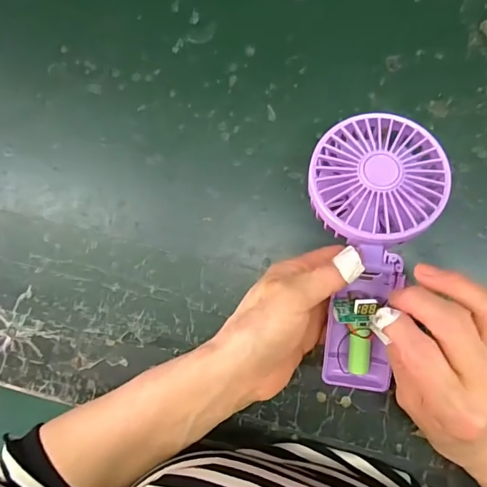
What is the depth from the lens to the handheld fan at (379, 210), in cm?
26.8
